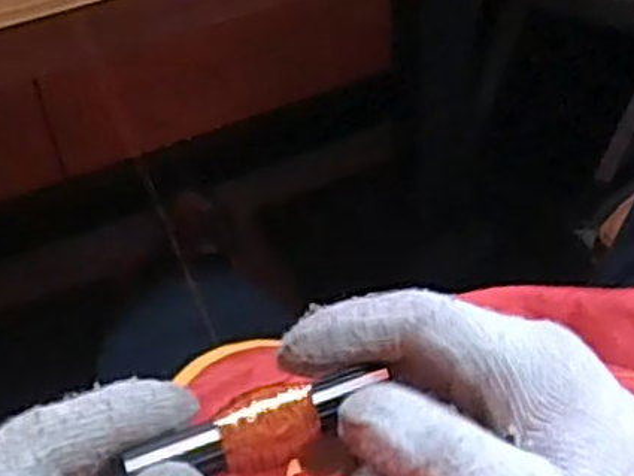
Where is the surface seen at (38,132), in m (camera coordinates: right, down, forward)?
(-0.381, -0.145, 1.303)

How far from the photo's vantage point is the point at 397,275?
1279 mm

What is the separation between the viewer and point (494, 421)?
0.289m

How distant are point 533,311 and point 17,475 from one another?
394mm

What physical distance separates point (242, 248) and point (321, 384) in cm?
108.1

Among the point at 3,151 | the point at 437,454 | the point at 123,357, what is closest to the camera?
the point at 437,454

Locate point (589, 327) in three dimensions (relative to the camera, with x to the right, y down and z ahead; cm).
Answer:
(16.8, 5.5, 56.7)

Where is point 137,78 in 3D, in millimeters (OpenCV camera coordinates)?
(-245, -219, 1303)

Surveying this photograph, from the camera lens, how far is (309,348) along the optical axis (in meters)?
0.304

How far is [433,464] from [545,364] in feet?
0.158

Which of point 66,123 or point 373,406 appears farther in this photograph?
point 66,123

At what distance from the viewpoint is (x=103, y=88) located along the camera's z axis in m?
1.306

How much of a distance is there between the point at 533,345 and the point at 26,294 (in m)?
1.139

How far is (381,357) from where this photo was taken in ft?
0.986

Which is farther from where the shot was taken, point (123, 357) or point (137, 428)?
point (123, 357)

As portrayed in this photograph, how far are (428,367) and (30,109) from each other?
3.584 ft

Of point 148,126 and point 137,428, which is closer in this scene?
point 137,428

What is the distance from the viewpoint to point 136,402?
278 millimetres

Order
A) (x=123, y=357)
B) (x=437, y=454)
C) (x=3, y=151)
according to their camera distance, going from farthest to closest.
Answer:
(x=3, y=151) > (x=123, y=357) > (x=437, y=454)

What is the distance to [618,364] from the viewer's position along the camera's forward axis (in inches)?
21.92

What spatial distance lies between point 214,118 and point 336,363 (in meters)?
1.051

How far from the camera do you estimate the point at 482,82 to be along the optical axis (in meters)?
1.246

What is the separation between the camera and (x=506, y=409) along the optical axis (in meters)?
0.287
